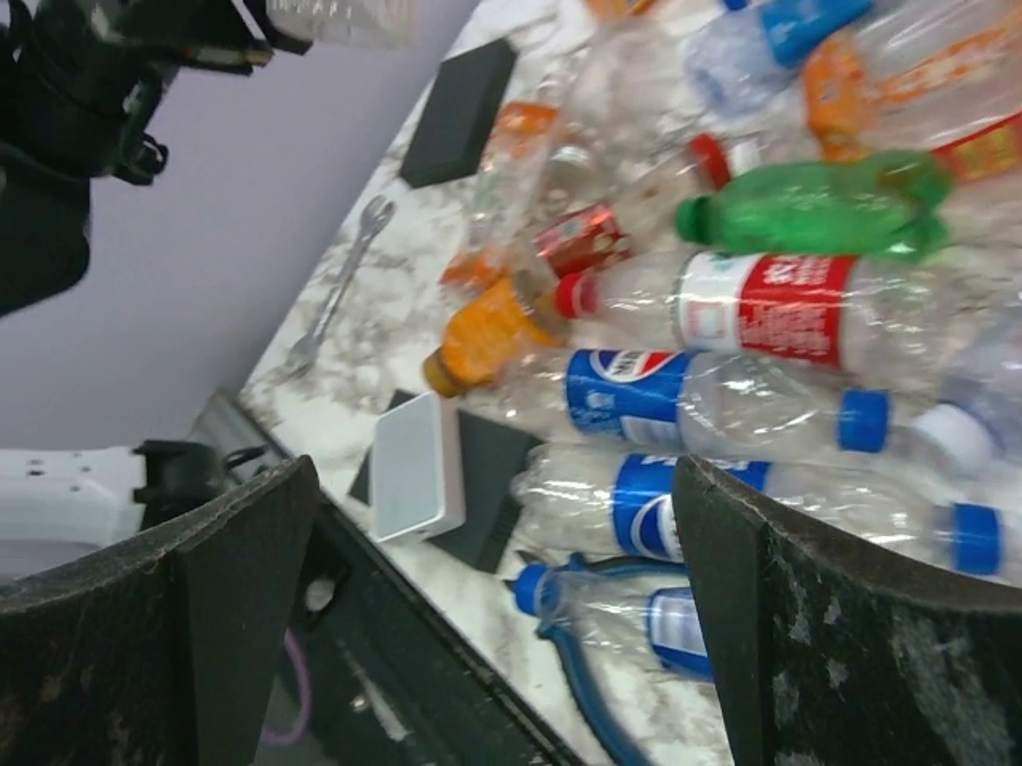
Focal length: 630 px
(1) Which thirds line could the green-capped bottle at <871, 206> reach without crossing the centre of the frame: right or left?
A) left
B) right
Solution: B)
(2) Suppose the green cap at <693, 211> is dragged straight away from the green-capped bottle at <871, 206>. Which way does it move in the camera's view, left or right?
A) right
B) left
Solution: B)
